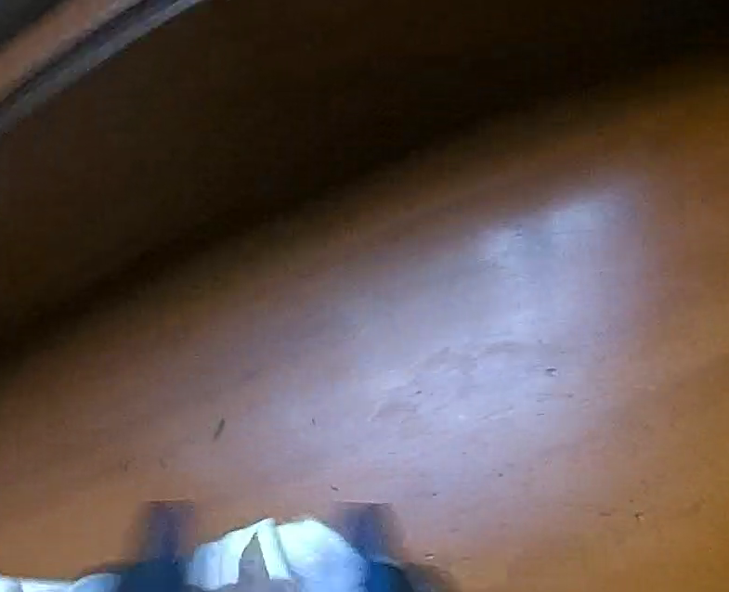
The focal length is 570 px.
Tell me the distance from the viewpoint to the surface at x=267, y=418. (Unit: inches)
~7.3 inches
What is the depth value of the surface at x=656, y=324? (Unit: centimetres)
~16.5 centimetres
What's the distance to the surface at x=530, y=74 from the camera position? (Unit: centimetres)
~22.5 centimetres
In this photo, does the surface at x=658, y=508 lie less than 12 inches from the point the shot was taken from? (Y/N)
Y
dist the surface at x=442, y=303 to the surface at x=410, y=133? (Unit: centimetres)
~8.0 centimetres
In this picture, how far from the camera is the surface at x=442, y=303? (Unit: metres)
~0.192 metres
